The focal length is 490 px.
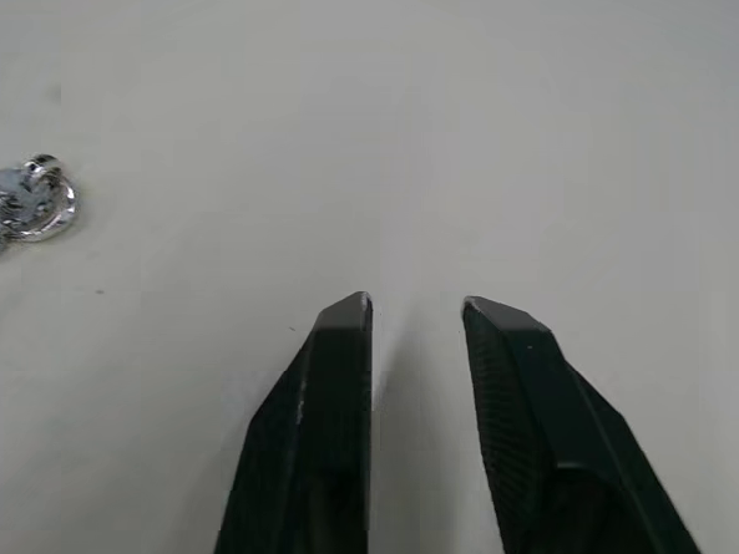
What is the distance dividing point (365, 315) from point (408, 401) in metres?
0.034

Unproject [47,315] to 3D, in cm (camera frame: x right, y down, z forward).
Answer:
(-7.5, 0.9, 11.4)

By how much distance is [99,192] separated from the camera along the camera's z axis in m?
0.134

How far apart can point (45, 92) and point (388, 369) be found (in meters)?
0.134

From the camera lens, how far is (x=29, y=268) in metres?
0.119

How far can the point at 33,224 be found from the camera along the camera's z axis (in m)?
0.123

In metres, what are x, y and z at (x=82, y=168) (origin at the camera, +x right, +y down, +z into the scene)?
(-0.081, -0.030, 0.137)

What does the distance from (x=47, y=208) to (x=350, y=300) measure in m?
0.090

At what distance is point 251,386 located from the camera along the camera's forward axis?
0.364 feet

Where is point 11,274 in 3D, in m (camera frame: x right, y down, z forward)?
(-0.086, -0.001, 0.117)

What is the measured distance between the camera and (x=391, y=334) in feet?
0.403

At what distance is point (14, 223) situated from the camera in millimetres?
122

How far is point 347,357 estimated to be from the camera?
72 mm

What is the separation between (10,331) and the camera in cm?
11.0

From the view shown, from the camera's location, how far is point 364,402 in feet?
0.218
